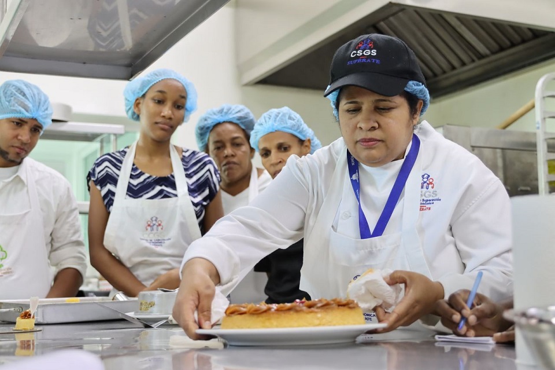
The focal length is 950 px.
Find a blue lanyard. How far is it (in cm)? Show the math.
Pixel: (392, 195)
Edge pixels: (361, 238), (413, 134)
Size in pixels = √((413 − 361)² + (238 − 134)²) = 116 px
Real size ≈ 24.2 cm
Distance from the camera = focal length × real size / size in pixels = 950 × 24.2 / 116 = 198.2 cm
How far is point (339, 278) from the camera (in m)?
1.990
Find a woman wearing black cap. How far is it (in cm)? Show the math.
Pixel: (368, 201)
Edge pixels: (183, 275), (477, 159)
Size in pixels = √((477 − 183)² + (275 − 159)²) = 316 px
Real size ≈ 65.2 cm
Distance from the camera = focal length × real size / size in pixels = 950 × 65.2 / 316 = 196.0 cm
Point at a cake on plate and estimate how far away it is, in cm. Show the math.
Pixel: (293, 314)
Edge pixels: (221, 320), (361, 311)
Size in pixels = √((361 − 221)² + (320 − 311)²) = 140 px
Real size ≈ 23.4 cm
Distance from the camera = focal length × real size / size in pixels = 950 × 23.4 / 140 = 158.8 cm
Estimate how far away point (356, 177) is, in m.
2.051
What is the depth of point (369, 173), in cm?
206.7
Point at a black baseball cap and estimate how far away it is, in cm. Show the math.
Pixel: (374, 65)
Edge pixels: (332, 66), (417, 63)
Size in pixels = √((417 − 332)² + (66 − 63)²) = 85 px
Real size ≈ 17.6 cm
Distance from the camera = focal length × real size / size in pixels = 950 × 17.6 / 85 = 196.7 cm
